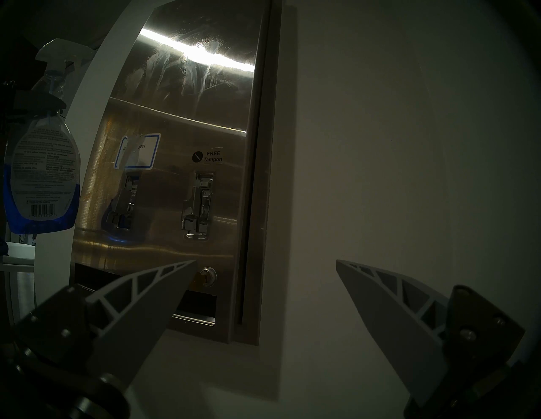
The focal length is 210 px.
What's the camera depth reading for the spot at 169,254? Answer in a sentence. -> The camera is 25.4 centimeters from the spot at 169,254.
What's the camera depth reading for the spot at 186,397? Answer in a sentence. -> The camera is 26.0 centimeters from the spot at 186,397.
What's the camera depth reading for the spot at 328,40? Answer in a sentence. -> The camera is 33.8 centimeters from the spot at 328,40.
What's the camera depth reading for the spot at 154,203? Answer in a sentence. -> The camera is 27.3 centimeters from the spot at 154,203.
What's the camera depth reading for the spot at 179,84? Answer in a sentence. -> The camera is 30.8 centimeters from the spot at 179,84.
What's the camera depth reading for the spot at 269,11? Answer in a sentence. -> The camera is 36.3 centimeters from the spot at 269,11.
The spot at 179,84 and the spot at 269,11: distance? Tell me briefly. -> About 26.3 centimeters.
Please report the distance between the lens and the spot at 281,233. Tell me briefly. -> Estimated at 28.5 centimeters.
